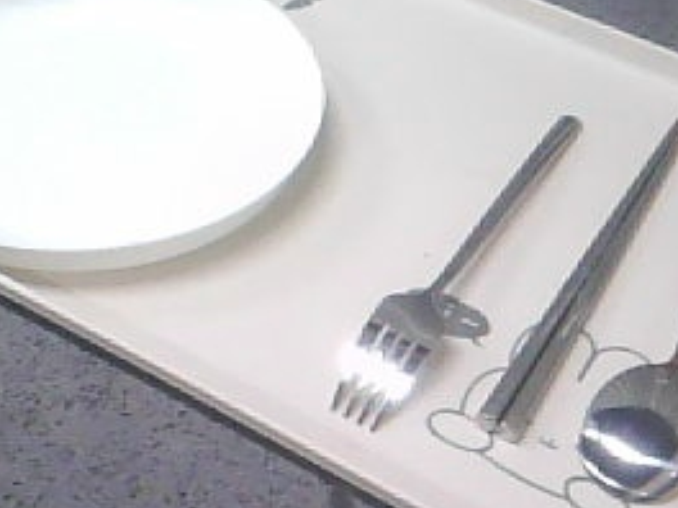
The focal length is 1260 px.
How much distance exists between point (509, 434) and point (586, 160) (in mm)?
147

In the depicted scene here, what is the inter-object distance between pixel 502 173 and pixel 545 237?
3.7cm

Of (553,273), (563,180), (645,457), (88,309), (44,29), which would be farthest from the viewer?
(44,29)

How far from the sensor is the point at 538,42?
0.556 metres

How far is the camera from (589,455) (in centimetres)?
39.5

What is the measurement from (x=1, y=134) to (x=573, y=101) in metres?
0.231

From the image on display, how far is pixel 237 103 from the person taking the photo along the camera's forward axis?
50.0 centimetres

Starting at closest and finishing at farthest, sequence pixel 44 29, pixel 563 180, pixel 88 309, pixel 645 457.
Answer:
pixel 645 457
pixel 88 309
pixel 563 180
pixel 44 29

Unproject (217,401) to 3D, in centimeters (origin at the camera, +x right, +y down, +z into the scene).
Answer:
(-3.8, 4.6, 38.8)

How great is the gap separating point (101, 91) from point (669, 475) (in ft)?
0.852

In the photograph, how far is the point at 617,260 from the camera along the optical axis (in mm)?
461

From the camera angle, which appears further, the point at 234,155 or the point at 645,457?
the point at 234,155

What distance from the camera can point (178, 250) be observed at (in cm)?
42.9

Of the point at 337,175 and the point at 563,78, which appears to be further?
the point at 563,78

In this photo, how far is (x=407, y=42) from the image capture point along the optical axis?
54.7 centimetres

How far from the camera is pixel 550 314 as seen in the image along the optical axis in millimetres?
436

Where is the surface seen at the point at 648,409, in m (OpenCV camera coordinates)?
(0.098, 0.049, 0.402)

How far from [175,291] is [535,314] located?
12.5 cm

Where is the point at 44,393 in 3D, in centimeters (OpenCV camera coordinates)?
(-9.3, 4.4, 39.7)

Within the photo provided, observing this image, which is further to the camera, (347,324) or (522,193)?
(522,193)

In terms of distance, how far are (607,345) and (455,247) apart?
0.213ft

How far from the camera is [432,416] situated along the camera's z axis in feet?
1.322

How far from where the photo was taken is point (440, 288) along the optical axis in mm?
436
